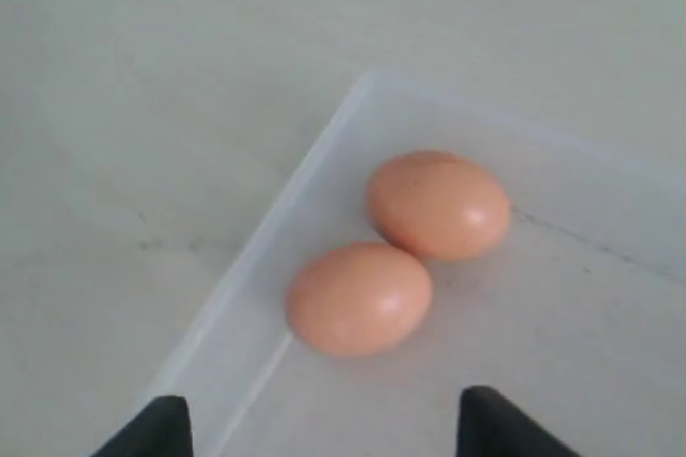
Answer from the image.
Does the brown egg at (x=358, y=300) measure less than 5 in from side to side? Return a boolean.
true
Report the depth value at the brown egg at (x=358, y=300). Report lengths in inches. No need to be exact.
approximately 9 in
